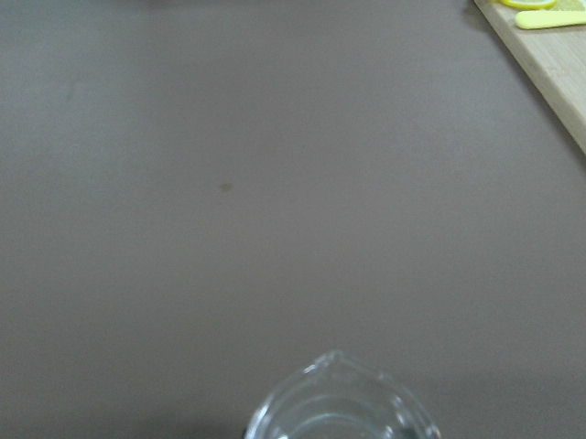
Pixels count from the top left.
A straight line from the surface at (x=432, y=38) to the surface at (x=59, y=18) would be 16.1 inches long.
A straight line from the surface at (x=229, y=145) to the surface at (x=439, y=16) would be 11.8 inches long.
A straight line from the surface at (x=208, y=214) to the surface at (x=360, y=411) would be 6.4 inches long.
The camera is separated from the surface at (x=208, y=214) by 11.6 inches.
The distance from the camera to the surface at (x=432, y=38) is 17.2 inches.
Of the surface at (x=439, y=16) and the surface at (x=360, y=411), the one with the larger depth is the surface at (x=439, y=16).
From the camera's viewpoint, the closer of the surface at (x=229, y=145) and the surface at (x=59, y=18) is the surface at (x=229, y=145).
